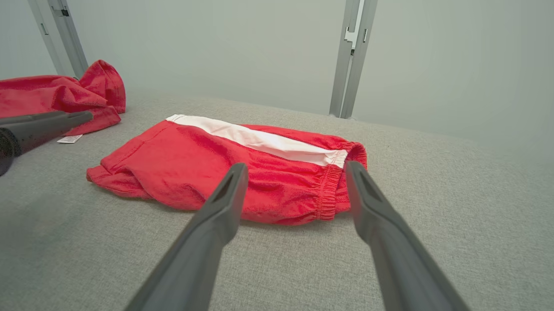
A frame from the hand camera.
The shorts at 178,160 has a depth from the camera of 318 millimeters.
Seen from the camera, the spot at 325,1 lies at a depth of 645 millimeters.
From the viewpoint of this photo, the spot at 342,202 is 255 millimeters away.
Depth comparison of the spot at 505,125 and the spot at 308,221: the farther is the spot at 505,125.
In the real scene, the spot at 533,181 and the shorts at 178,160 are separated by 523 millimeters, point to point.
Relative to the camera, the spot at 134,157 sits at a depth of 319 millimeters.
